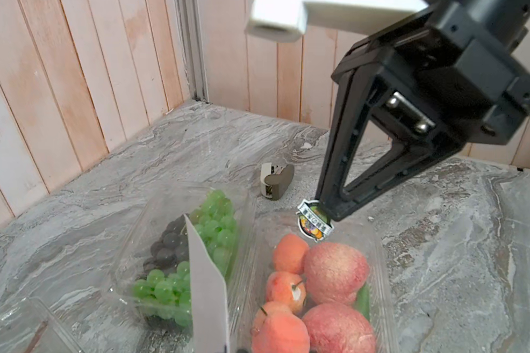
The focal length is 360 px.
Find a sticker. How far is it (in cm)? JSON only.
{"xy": [316, 225], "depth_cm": 20.7}
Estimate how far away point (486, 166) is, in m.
0.542
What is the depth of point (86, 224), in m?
0.514
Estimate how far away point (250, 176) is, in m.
0.573
